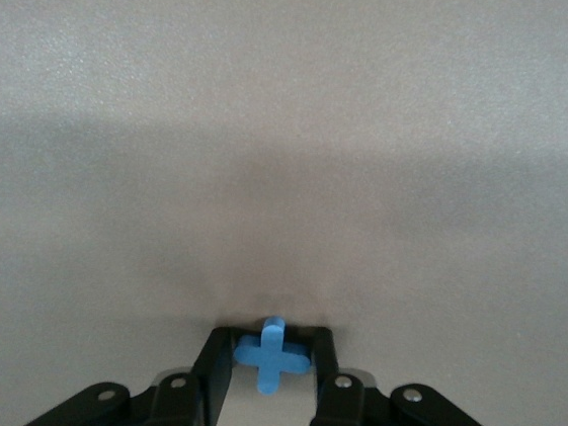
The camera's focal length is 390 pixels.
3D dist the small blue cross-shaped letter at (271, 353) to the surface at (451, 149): 3.9 inches.
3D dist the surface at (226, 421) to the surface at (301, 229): 3.5 inches.
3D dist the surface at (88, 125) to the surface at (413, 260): 5.1 inches.
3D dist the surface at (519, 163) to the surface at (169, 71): 5.1 inches.
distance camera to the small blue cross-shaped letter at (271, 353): 5.7 inches.
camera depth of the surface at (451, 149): 5.5 inches.
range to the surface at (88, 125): 5.6 inches.
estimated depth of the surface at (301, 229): 5.8 inches.
